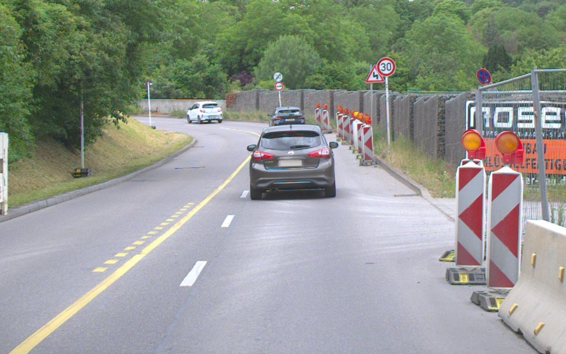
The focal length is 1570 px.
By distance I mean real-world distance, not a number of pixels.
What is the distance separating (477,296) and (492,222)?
1442mm

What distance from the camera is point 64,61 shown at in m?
39.3

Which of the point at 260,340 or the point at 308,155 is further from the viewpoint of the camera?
the point at 308,155

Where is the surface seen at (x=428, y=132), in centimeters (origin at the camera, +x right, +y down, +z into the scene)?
(438, -133, 4712)

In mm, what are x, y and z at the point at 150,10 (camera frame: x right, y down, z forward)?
(-4018, -5011, 47469)

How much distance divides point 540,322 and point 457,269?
5.59 metres

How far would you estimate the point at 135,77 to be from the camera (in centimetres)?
4424

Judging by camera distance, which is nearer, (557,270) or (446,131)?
(557,270)

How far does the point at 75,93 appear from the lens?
165 feet

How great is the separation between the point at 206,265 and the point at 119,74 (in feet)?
86.9

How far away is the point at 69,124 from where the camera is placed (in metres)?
47.0

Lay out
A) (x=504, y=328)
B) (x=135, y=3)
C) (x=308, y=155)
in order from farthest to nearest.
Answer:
(x=135, y=3) > (x=308, y=155) > (x=504, y=328)

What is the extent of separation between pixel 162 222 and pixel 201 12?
82.4 ft

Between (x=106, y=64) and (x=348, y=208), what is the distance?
50.4ft

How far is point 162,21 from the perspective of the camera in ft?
155

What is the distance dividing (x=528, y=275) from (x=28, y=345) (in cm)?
475

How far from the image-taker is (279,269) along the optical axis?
57.7 ft

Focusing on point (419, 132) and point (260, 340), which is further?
point (419, 132)

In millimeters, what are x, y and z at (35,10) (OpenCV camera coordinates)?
(-5941, -3965, 37444)

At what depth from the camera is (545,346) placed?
37.1 ft

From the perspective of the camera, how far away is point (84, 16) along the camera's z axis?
38.4 meters

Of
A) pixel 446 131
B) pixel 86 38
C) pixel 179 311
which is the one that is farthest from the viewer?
pixel 446 131

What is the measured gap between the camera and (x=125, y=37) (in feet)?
144
